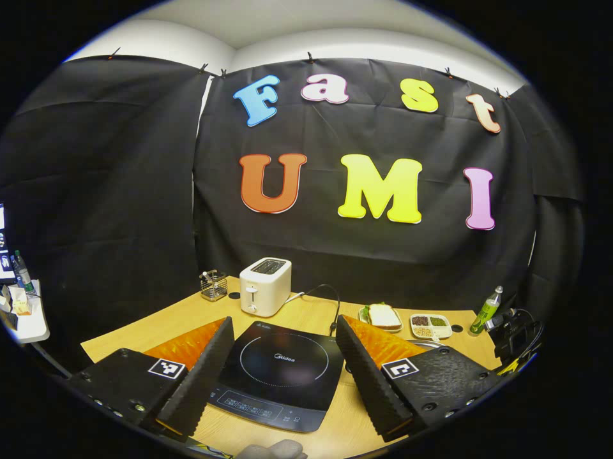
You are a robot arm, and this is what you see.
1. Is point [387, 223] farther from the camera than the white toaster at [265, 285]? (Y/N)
Y
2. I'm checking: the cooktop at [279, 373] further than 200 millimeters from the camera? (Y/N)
Y
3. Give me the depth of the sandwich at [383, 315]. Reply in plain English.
The depth is 546 millimeters.
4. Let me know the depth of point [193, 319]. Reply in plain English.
Point [193, 319] sits about 479 millimeters away.
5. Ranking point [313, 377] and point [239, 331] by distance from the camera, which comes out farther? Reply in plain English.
That would be point [239, 331].
